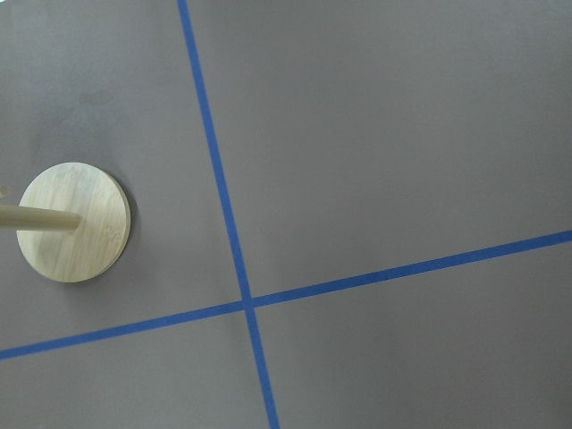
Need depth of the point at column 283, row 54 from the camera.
425 millimeters

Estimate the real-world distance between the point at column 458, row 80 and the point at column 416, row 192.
115 millimeters

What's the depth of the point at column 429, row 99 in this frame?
403 millimeters

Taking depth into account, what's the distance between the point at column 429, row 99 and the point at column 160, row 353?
371 millimeters

